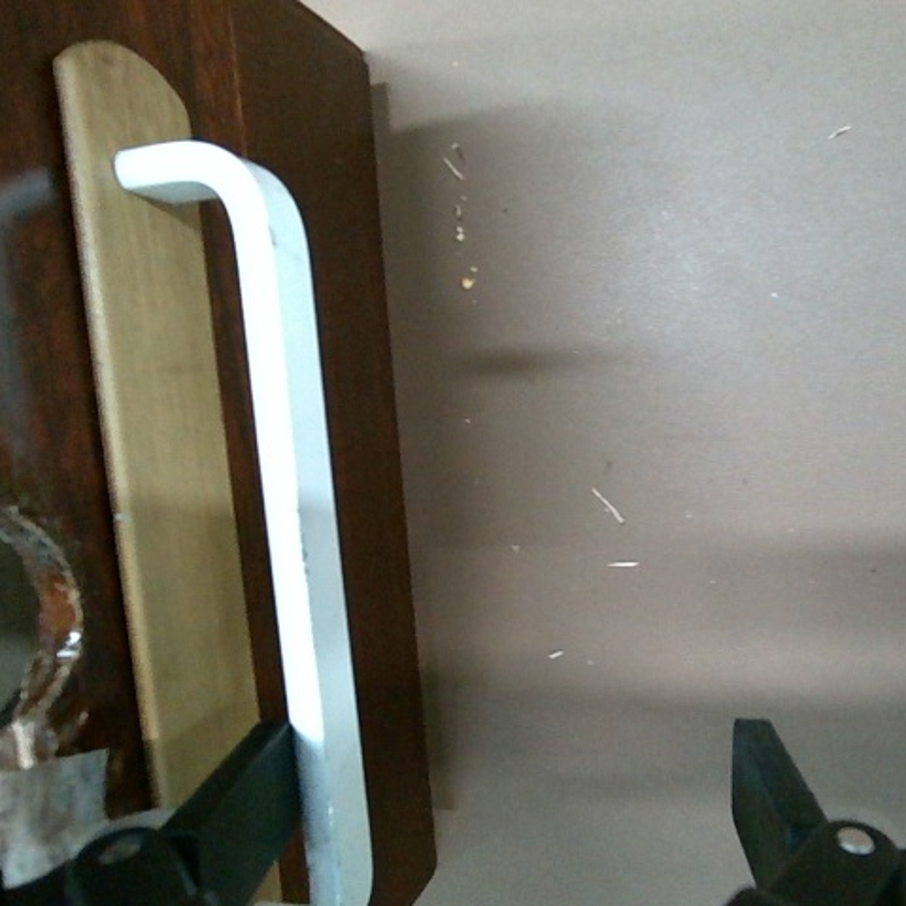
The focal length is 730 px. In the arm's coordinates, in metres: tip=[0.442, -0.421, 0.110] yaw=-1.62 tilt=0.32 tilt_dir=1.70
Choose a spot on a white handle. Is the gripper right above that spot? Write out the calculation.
White handle: pixel (174, 170)
Where the gripper would land: (634, 581)
Offset right in the image ≈ -0.064 m
Offset up in the image ≈ 0.125 m
Image right, in the arm's axes = (cos(yaw), sin(yaw)) = (cos(-1.62), sin(-1.62)) = (-0.049, -0.999)
Image up, in the arm's axes = (-sin(yaw), cos(yaw)) = (0.999, -0.049)
Move = offset right × image right + offset up × image up = -0.064 × (-0.049, -0.999) + 0.125 × (0.999, -0.049) = (0.128, 0.058) m
New position = tip + move = (0.442, -0.421) + (0.128, 0.058) = (0.570, -0.363) m
Length of the move = √(0.128² + 0.058²) = 0.141 m
Lined up (within 0.02 m)? 0.141 ≥ 0.02, so no
